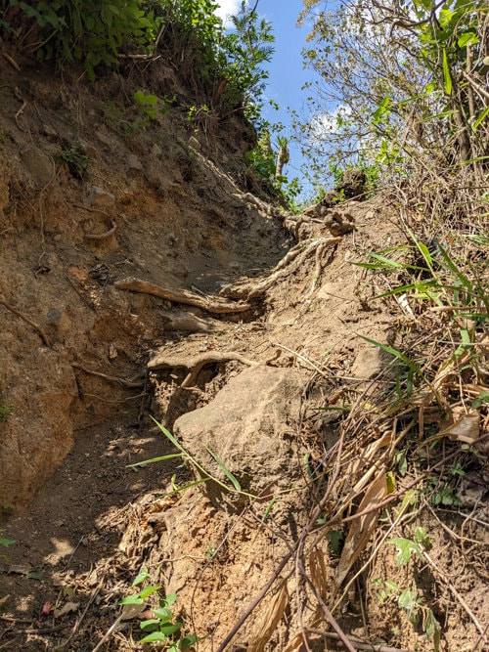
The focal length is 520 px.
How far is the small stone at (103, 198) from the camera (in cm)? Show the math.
Opposite edges: (88, 197), (114, 197)
Actual size ≈ 21.5 cm
Apparent size = 114 − 88 = 26 px
Distance from the camera = focal length × actual size ÷ apparent size = 520 × 21.5 ÷ 26 = 430.0 cm
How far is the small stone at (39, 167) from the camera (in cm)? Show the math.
Opposite edges: (26, 148), (49, 183)
Actual size ≈ 31.3 cm
Apparent size = √((49 − 26)² + (183 − 148)²) = 42 px
Distance from the camera = focal length × actual size ÷ apparent size = 520 × 31.3 ÷ 42 = 387.5 cm
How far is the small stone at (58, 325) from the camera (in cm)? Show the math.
Opposite edges: (59, 306), (59, 340)
Actual size ≈ 22.0 cm
Apparent size = 340 − 306 = 34 px
Distance from the camera = focal length × actual size ÷ apparent size = 520 × 22.0 ÷ 34 = 336.5 cm
